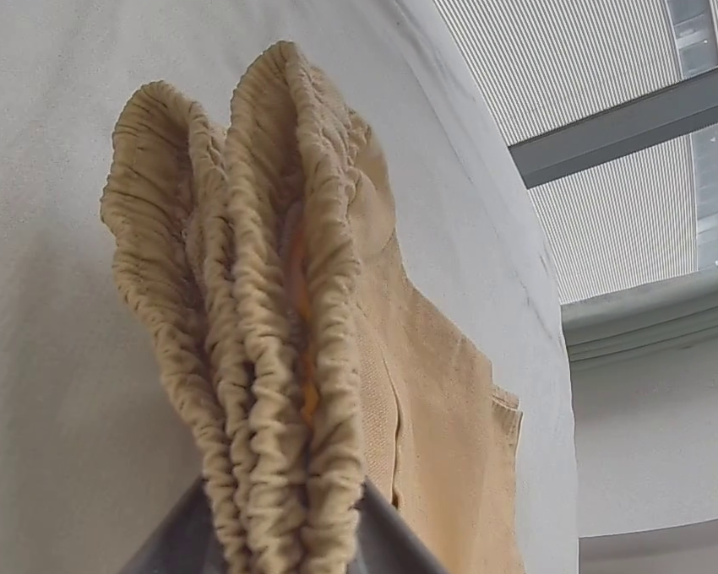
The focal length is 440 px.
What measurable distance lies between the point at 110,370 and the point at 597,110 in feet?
5.24

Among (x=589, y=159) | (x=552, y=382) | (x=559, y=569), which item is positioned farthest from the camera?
(x=589, y=159)

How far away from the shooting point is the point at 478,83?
127.6cm

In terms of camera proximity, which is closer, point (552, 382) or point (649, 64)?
point (552, 382)

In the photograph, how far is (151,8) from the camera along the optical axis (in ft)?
0.50

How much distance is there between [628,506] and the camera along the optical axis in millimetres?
1649

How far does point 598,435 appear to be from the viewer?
6.013 feet

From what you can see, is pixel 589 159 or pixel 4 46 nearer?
pixel 4 46

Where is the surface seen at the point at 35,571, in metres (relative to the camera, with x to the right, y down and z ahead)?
(-0.077, 0.076, 0.082)

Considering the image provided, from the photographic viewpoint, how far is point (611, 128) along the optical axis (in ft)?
4.23

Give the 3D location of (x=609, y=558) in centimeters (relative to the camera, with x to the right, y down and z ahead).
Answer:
(127.5, 134.7, 190.3)

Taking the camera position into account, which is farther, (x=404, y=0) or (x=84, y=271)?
(x=404, y=0)

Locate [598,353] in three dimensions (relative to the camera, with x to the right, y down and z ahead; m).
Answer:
(1.087, 0.313, 1.914)

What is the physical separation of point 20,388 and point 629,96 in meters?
1.65

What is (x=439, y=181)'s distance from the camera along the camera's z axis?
446 mm

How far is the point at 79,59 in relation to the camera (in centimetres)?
12.0

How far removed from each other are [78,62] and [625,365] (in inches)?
89.03

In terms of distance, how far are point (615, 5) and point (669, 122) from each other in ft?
1.30

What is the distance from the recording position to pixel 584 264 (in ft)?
5.58

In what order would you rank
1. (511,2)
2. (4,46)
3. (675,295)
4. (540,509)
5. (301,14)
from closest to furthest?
(4,46)
(301,14)
(540,509)
(511,2)
(675,295)

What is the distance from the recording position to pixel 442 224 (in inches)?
16.41
